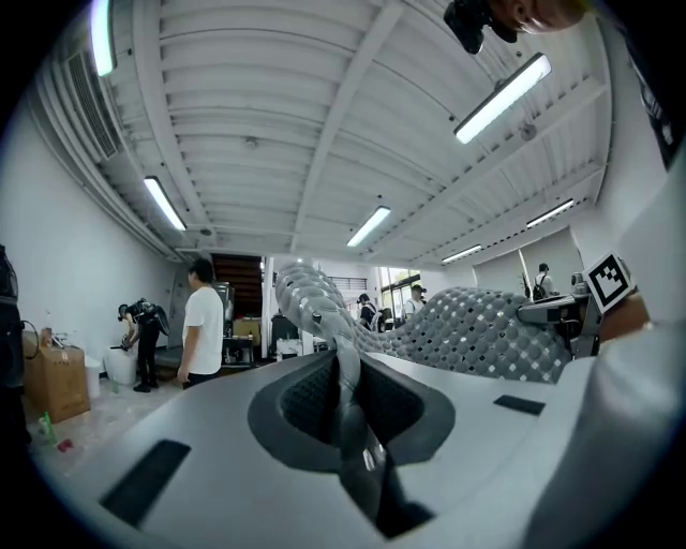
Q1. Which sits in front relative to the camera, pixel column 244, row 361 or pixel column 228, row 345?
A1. Pixel column 228, row 345.

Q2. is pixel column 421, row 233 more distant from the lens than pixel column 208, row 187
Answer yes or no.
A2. Yes.

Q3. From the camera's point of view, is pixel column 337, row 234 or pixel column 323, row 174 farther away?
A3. Pixel column 337, row 234.

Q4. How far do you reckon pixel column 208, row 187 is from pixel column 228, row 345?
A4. 244 centimeters.

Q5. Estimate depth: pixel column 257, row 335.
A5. 286 centimeters.

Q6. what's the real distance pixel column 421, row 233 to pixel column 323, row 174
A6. 251 centimeters.

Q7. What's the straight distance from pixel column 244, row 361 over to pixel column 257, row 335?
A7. 63 centimeters.

